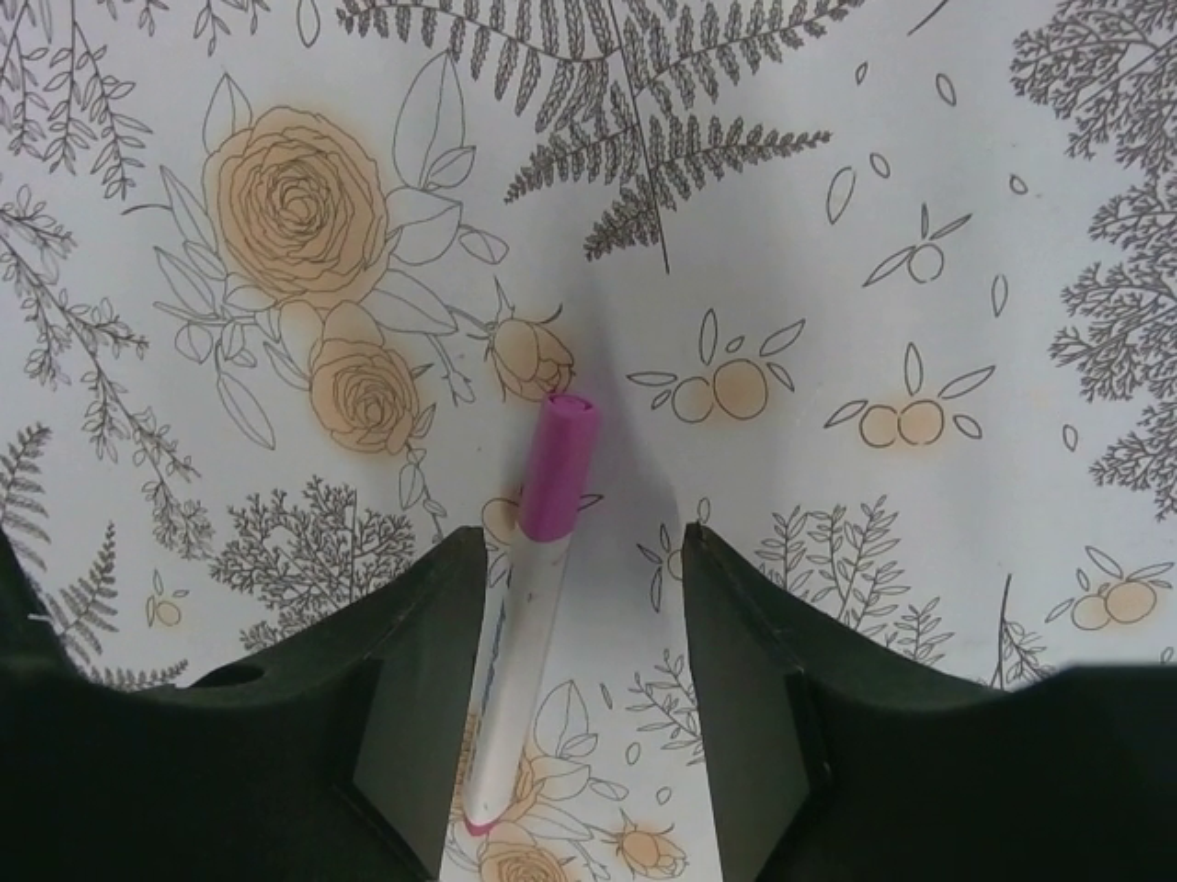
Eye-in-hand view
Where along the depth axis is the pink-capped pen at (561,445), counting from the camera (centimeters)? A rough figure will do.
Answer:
15
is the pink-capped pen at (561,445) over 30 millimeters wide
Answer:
No.
